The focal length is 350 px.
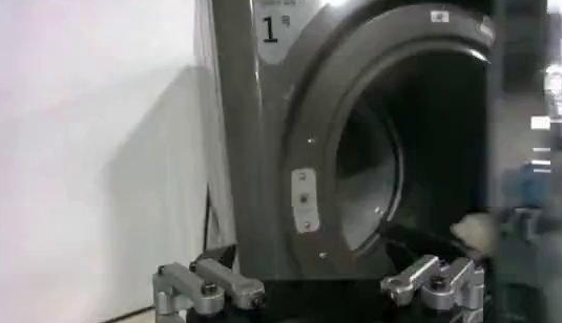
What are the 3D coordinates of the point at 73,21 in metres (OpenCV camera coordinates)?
(-0.588, -0.397, 1.017)

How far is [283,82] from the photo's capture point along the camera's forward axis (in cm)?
44.1

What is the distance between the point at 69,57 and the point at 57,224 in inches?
18.58

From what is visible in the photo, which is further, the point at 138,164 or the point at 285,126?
the point at 138,164

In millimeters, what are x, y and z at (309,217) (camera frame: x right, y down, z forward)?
(38, 75, 458)

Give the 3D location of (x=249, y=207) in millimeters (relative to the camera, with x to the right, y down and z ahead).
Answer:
(-40, 59, 446)

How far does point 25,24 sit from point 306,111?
94.7 centimetres

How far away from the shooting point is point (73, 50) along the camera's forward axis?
101.4 centimetres

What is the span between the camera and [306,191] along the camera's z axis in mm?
458

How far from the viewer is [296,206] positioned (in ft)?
1.49

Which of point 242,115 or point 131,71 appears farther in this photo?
point 131,71

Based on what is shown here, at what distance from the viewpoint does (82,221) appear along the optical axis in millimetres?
1001

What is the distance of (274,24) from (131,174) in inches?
30.48

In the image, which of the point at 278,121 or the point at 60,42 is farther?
the point at 60,42

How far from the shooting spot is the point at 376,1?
470 millimetres

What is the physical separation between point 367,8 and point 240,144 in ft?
0.83

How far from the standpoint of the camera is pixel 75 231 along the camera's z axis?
995mm

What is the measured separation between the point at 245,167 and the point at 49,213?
2.641 ft

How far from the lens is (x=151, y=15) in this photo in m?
1.08

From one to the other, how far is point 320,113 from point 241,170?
0.13 meters

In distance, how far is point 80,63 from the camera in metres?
1.02
